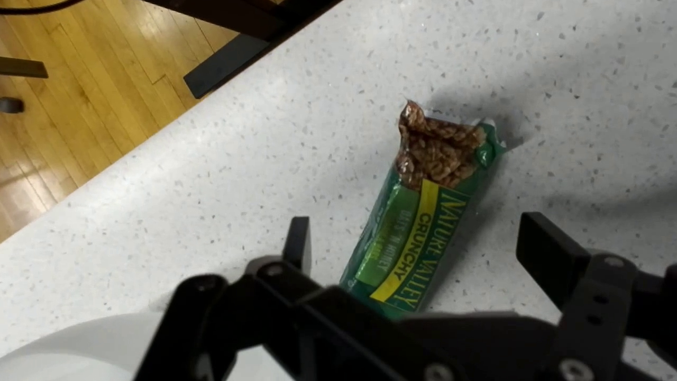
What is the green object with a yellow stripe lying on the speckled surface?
It is a Nature Valley Crunchy granola bar in its wrapper.
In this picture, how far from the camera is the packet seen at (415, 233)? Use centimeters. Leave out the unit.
19.3
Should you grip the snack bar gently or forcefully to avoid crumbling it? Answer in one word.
Gently
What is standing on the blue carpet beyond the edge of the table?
The floor is wood, not blue carpet.
